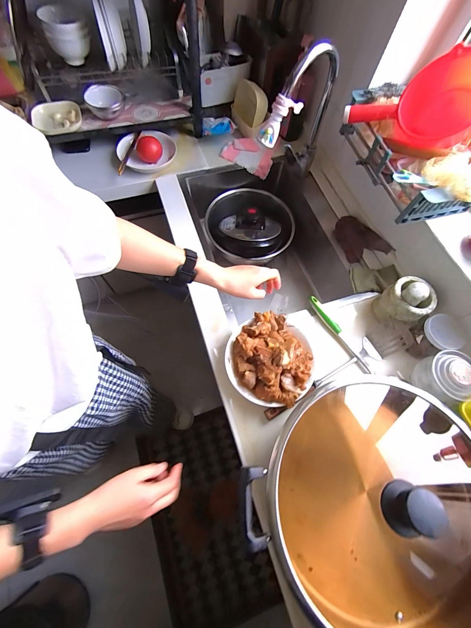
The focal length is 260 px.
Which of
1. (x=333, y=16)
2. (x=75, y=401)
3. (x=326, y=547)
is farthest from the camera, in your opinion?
(x=333, y=16)

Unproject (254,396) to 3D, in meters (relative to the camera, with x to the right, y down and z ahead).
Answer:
(0.043, 0.182, 0.577)

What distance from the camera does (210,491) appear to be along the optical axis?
126.3 centimetres

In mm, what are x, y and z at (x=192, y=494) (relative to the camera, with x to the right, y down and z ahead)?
(-204, 849, 1228)

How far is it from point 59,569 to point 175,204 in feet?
4.953

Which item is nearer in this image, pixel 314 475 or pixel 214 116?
pixel 314 475

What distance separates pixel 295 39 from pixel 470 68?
0.495 metres

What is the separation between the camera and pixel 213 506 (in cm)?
120.1

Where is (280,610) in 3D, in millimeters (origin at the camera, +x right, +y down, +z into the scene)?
(178, 1167, 1028)

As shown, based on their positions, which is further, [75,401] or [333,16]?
[333,16]

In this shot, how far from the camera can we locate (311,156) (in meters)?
0.838

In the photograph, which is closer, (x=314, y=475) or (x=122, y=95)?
(x=314, y=475)

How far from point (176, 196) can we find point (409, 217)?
2.143 feet

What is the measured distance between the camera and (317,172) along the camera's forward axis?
926 millimetres

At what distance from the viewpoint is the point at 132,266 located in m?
0.427

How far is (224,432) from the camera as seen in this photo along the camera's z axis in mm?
1335

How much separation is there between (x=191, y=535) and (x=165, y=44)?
6.087ft

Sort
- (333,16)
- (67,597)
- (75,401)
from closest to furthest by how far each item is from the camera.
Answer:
(75,401) → (333,16) → (67,597)

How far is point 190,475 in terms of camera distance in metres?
1.256

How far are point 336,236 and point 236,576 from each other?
1452 millimetres

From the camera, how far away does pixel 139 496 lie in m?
0.378

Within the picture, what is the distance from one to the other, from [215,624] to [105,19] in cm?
206.4

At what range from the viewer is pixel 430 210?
62.0cm
